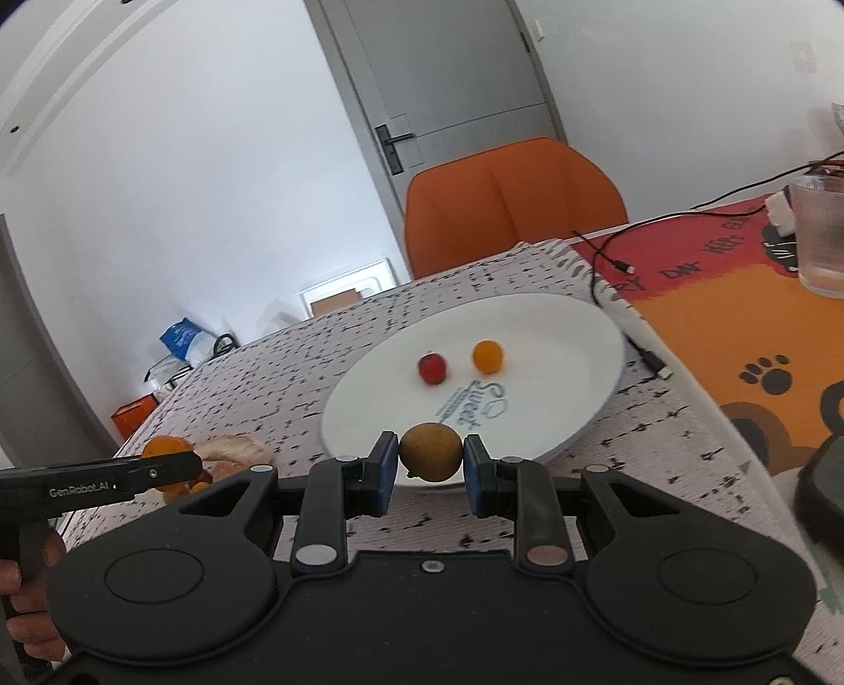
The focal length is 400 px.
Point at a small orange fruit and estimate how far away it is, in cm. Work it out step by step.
Location: (488, 355)
Edge pixels: (488, 340), (488, 374)
Size in the image = 374 - 340 = 34 px
True size ≈ 2.6 cm
Distance = focal length * true size / size in the image = 400 * 2.6 / 34 = 30.6 cm
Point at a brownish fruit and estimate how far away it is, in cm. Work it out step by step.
Location: (429, 448)
Edge pixels: (430, 422), (430, 481)
Size in the image = 481 - 422 = 59 px
True size ≈ 2.0 cm
Distance = focal length * true size / size in the image = 400 * 2.0 / 59 = 13.6 cm
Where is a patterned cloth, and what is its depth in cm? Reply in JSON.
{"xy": [270, 389], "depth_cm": 41.3}
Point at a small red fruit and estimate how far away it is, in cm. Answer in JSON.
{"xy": [432, 364], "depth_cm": 30.6}
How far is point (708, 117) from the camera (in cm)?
61.3
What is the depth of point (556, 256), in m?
0.466
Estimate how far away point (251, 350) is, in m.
0.601
